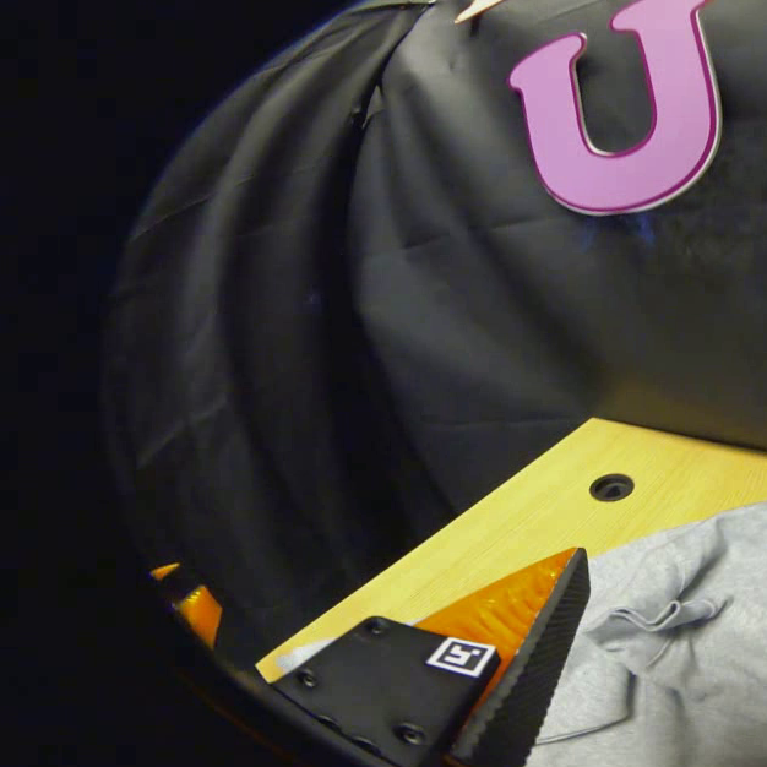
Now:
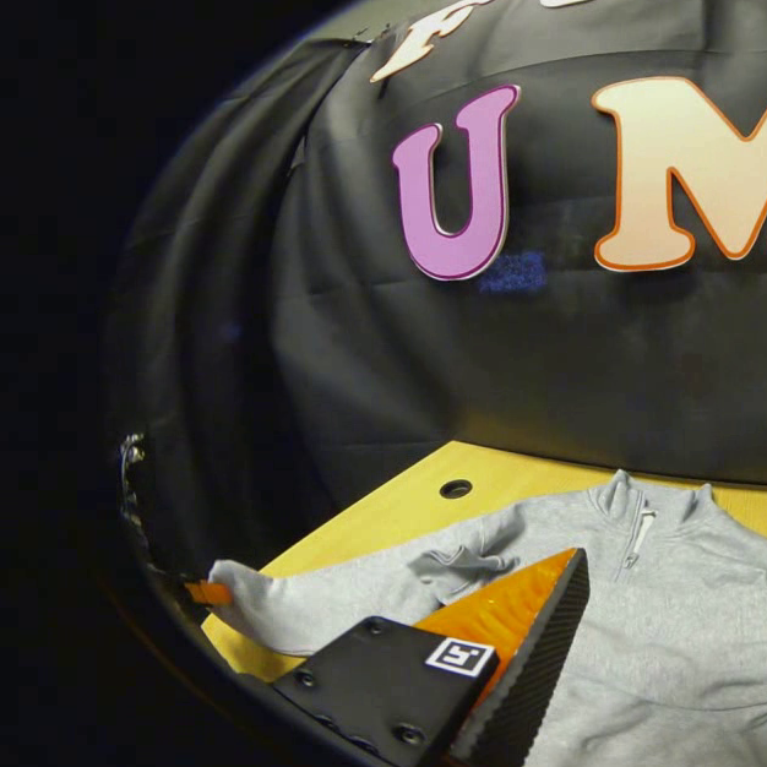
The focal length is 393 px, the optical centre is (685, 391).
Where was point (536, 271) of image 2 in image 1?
[751, 202]
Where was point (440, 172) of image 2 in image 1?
[589, 83]
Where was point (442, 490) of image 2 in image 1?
[594, 488]
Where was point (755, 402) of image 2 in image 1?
out of view
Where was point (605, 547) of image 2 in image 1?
out of view
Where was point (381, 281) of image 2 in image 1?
[501, 222]
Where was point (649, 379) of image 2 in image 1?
out of view
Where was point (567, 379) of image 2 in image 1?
out of view
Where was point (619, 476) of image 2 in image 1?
out of view
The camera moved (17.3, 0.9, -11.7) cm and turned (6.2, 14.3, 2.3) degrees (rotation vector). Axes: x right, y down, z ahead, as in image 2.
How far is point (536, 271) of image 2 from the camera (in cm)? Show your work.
Match in image 1: (751, 202)
Lens distortion: too large to triangulate
Estimated depth ≈ 48.6 cm
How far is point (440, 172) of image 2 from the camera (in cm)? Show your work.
Match in image 1: (589, 83)
Lens distortion: too large to triangulate
Estimated depth ≈ 40.0 cm
